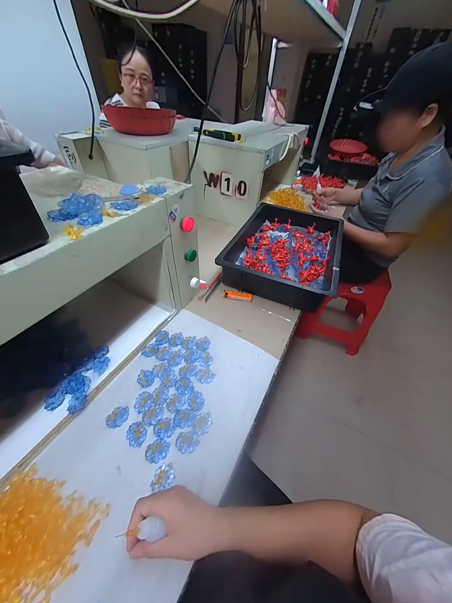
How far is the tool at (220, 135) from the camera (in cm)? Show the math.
Opposite edges: (193, 128), (240, 139)
True size across the line of sight ~ 17.0 cm
Size in pixels = sqrt((240 - 193)**2 + (139 - 128)**2) = 48 px
Focal length ~ 210 px
Depth = focal length * true size / size in pixels = 210 * 17.0 / 48 = 74.4 cm
